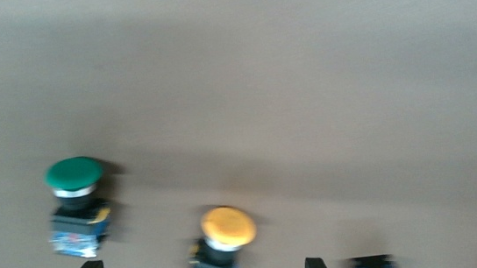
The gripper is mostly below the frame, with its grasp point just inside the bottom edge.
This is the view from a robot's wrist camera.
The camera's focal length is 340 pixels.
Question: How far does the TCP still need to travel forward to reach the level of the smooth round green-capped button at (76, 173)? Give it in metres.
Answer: 0.095 m.

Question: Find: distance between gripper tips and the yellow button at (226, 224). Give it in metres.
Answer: 0.097 m.

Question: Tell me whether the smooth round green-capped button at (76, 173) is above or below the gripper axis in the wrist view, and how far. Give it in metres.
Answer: Up by 0.027 m.

